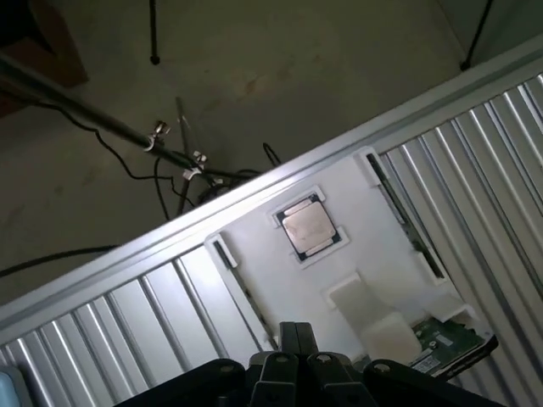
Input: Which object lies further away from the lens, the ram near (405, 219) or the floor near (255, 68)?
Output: The floor
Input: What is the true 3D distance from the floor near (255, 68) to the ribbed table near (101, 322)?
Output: About 112 centimetres
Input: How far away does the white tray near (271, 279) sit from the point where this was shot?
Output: About 33 centimetres
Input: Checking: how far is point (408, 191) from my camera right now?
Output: About 34 centimetres
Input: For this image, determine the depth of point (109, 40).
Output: About 127 centimetres
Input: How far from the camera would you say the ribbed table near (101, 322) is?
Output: About 34 centimetres
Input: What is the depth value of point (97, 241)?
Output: About 122 centimetres
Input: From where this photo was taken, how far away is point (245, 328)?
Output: About 34 centimetres
